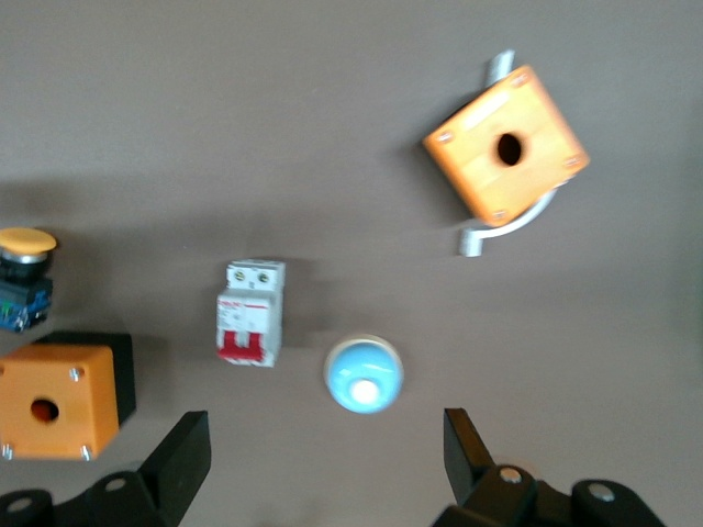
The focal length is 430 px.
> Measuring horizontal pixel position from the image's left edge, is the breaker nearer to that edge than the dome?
yes
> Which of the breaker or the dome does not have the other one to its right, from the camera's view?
the dome
